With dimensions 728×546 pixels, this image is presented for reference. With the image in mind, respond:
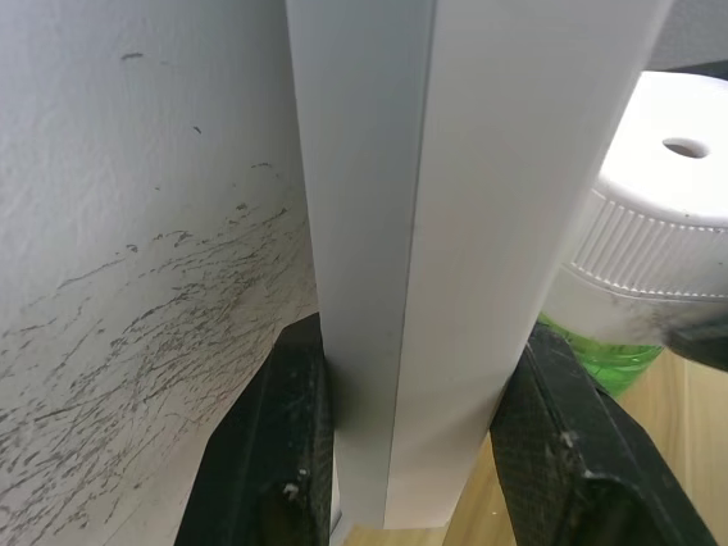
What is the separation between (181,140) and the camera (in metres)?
0.07

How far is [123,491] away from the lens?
10.2cm

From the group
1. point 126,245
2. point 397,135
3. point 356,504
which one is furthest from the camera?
point 356,504

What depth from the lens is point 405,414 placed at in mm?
75

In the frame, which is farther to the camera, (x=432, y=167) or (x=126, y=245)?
(x=126, y=245)

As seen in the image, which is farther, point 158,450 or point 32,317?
point 158,450

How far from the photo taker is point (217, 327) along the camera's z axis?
0.334 feet

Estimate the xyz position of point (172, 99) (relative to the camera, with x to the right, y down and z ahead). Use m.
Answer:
(-0.026, -0.024, 0.070)

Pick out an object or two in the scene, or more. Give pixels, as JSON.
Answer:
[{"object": "green liquid bottle", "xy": [601, 359]}]

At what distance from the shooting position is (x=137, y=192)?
0.235 ft

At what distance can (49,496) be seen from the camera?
8.4cm

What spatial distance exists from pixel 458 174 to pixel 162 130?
4.4 cm

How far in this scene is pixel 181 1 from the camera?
6.5 cm

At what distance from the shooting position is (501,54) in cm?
4.5

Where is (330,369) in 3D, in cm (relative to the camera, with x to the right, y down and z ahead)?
(-0.5, 1.4, 7.3)

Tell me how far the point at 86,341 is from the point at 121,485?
1.60 inches

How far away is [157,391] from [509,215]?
0.07 m
